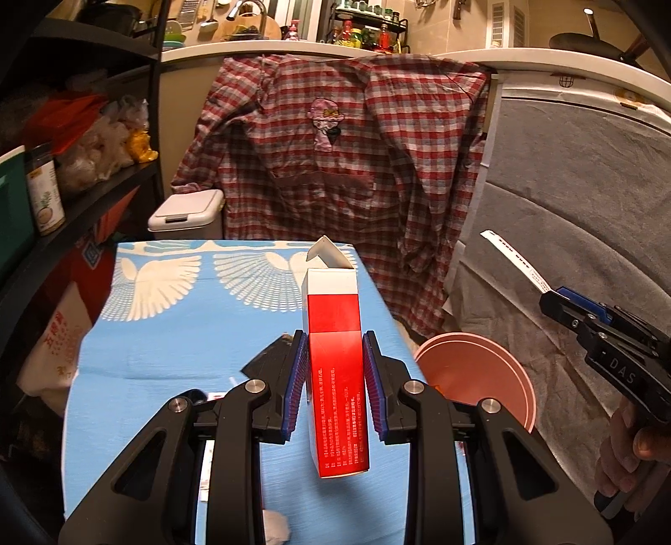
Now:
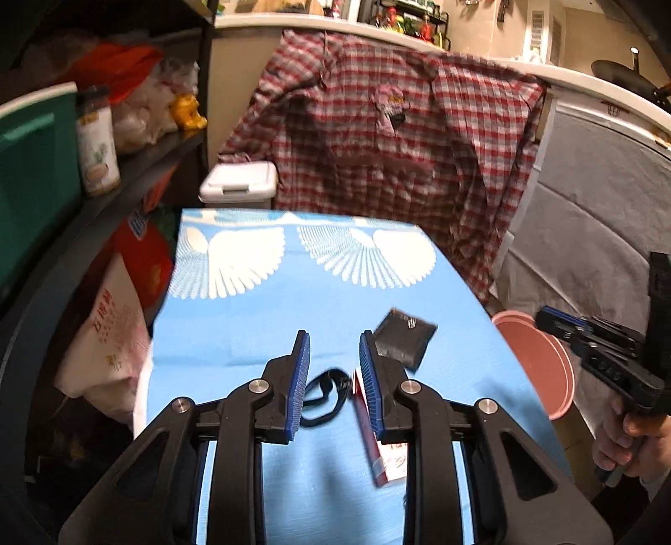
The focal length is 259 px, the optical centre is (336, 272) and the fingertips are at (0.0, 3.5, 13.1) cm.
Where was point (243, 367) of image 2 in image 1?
[137, 380]
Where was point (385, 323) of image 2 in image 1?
[268, 349]
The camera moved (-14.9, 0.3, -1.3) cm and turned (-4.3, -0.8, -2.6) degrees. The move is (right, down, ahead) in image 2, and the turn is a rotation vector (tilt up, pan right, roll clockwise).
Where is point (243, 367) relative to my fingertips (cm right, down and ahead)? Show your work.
Same point in image 1: (137, 380)
Lens distortion: too large to triangulate
Depth by eye ≈ 25.4 cm
Right of the camera ≈ -10.1 cm
Down from the camera ≈ 10.3 cm
Offset = (right, down, depth) − fingertips = (-10.1, 10.3, 25.4) − (0.0, 3.5, 13.1) = (-10.1, 6.8, 12.3) cm
Between the fingers? no
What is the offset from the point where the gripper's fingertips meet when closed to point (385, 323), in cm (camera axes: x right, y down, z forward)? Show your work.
Same point in image 1: (268, 349)
Lens distortion: small
Without the rotation = (268, 349) rotated by (4.3, 0.8, 2.6) degrees = (270, 325)
Disparity in x = 270 − 385 = -115 px
Pixels from centre = 270 − 336 = -66 px
Depth = (focal length × move right − pixels from centre × move ahead) ÷ disparity = (259 × (-14.9) − (-66) × (-1.3)) ÷ (-115) = (-3859.1 − 85.8) ÷ (-115) = -3944.9 ÷ (-115) = 34.3 cm
Right of the camera ≈ 6.7 cm
Down from the camera ≈ 6.8 cm
Offset = (right, down, depth) − fingertips = (6.7, 6.8, 34.3) − (0.0, 3.5, 13.1) = (6.7, 3.3, 21.2) cm
Between the fingers? no
